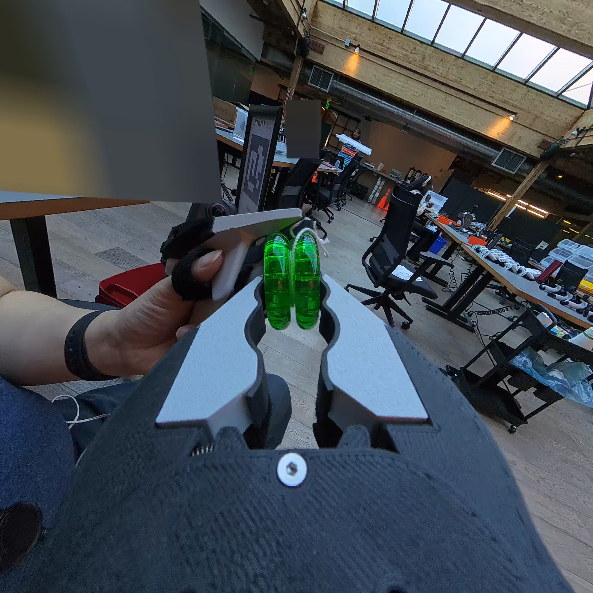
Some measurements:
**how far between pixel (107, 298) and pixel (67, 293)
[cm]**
44.8 cm

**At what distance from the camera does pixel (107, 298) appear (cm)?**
97.2 cm

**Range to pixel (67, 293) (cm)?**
121.2 cm

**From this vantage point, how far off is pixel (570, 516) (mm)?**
1234 mm

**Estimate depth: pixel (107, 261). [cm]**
149.4 cm

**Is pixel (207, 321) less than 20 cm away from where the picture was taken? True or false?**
true

